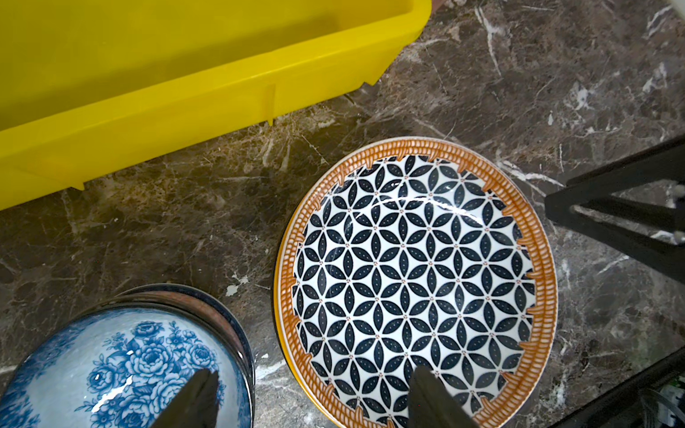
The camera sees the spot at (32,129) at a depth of 5.1 inches.
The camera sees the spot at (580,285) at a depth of 12.9 inches.
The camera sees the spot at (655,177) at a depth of 6.6 inches.
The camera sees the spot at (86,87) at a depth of 8.5 inches.
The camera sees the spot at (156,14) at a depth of 9.2 inches.
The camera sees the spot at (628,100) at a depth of 14.4 inches.
